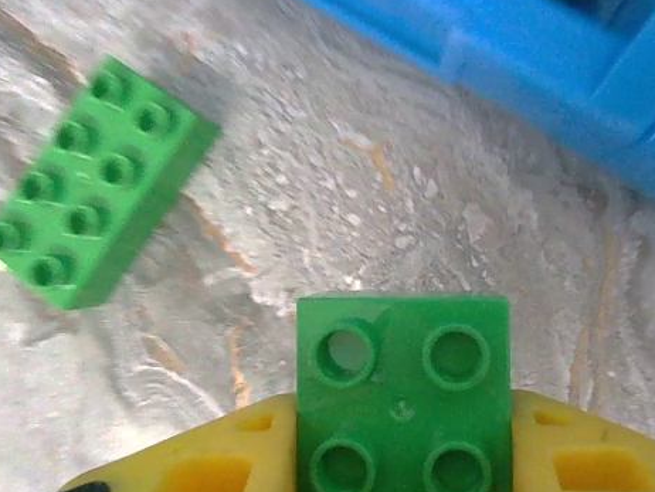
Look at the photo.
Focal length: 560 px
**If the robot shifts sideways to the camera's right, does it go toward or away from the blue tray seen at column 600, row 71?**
Toward.

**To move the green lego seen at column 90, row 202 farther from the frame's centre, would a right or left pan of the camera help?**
Right.

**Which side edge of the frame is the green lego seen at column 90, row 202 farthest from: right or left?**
Right.

